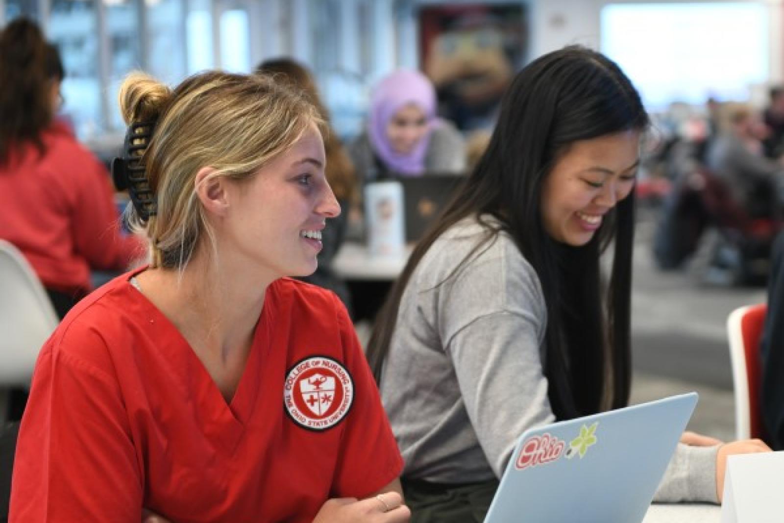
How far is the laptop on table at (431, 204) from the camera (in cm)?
363.7
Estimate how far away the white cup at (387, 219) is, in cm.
343.9
